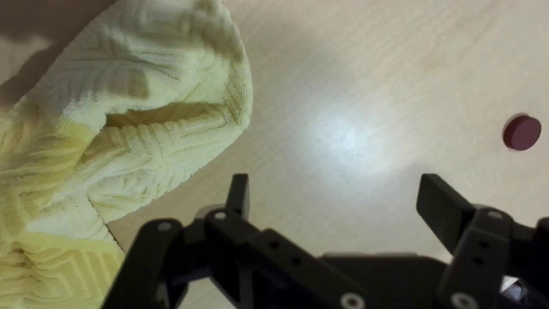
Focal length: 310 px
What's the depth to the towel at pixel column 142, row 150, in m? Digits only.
0.235

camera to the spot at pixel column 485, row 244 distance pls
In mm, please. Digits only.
89

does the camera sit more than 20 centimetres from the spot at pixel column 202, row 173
Yes

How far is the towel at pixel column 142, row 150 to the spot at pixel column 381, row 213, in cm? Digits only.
27.0

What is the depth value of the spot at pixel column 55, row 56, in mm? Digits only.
248

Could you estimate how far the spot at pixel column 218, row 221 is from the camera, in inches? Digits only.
4.3

